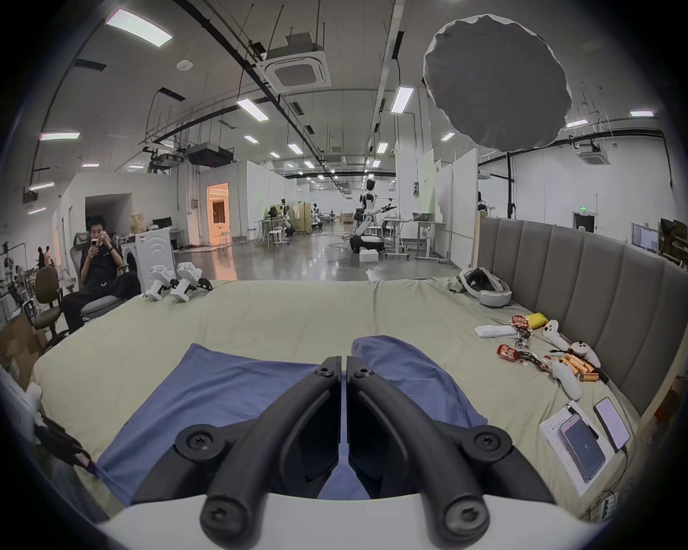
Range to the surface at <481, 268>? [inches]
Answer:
31.7in.
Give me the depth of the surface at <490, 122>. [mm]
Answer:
703mm.
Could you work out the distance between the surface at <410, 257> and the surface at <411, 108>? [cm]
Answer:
491.3cm.
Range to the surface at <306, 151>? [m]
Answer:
6.808m.
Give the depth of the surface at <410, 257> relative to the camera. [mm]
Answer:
3785mm.
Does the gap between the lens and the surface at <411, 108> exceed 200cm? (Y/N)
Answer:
Y.
